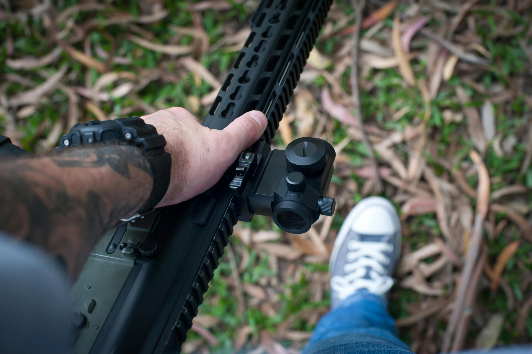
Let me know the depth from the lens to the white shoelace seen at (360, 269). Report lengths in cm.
Maybe 71.6 centimeters.
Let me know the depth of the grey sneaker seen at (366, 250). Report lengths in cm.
Maybe 72.3 centimeters.
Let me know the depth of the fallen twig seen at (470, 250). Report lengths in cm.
Maybe 65.9 centimeters.
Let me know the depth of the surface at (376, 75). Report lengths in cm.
Maybe 78.1 centimeters.
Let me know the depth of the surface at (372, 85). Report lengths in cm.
Maybe 77.7 centimeters.
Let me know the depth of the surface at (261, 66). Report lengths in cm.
Maybe 48.0 centimeters.
